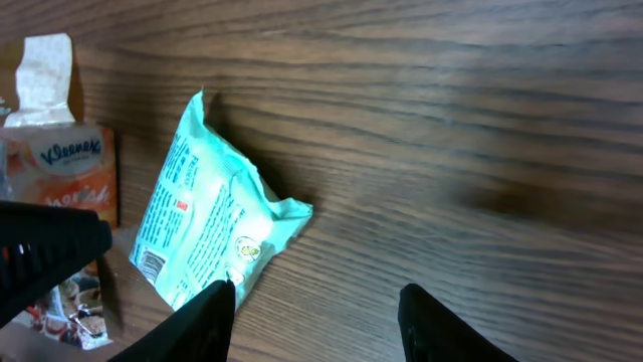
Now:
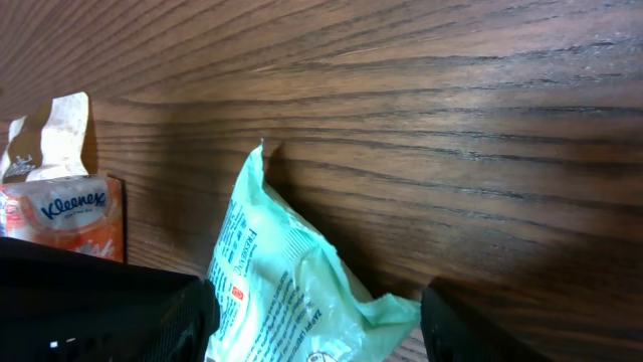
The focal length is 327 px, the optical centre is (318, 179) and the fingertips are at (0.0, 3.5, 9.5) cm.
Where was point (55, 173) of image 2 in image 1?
[38, 118]
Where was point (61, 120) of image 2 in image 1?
[39, 62]
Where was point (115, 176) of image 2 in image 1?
[106, 124]
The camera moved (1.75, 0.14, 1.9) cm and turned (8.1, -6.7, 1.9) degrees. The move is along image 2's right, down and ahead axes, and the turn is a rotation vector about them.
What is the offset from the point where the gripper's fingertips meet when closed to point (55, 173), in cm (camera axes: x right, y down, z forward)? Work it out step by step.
Match in image 1: (38, 118)
Lens distortion: small
Corrected for the turn = (38, 118) rotated by (-8.1, 6.7, -1.9) degrees = (101, 176)
Parallax in x = 101 - 55 = 46 px
Pixels from centre = 101 - 318 = -217 px
Depth = (focal length × move right - pixels from centre × move ahead) / parallax = (327 × 1.75 - (-217) × 1.9) / 46 = (572.25 - (-412.3)) / 46 = 984.55 / 46 = 21.4 cm
Right of the camera ≈ -17.4 cm
Down from the camera ≈ -0.4 cm
Offset = (right, down, depth) - fingertips = (-17.4, -0.4, 21.4) - (0.0, 3.5, 9.5) = (-17.4, -3.9, 11.9) cm
Is that point where the fingertips would close? no
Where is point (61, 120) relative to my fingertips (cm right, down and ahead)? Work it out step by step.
Match in image 1: (39, 62)
Lens distortion: small
Corrected for the turn = (39, 62) rotated by (-8.1, 6.7, -1.9) degrees = (105, 127)
Parallax in x = 105 - 61 = 44 px
Pixels from centre = 105 - 318 = -213 px
Depth = (focal length × move right - pixels from centre × move ahead) / parallax = (327 × 1.75 - (-213) × 1.9) / 44 = (572.25 - (-404.7)) / 44 = 976.95 / 44 = 22.2 cm
Right of the camera ≈ -17.7 cm
Down from the camera ≈ -4.1 cm
Offset = (right, down, depth) - fingertips = (-17.7, -4.1, 22.2) - (0.0, 3.5, 9.5) = (-17.7, -7.6, 12.7) cm
Is that point where the fingertips would close? no
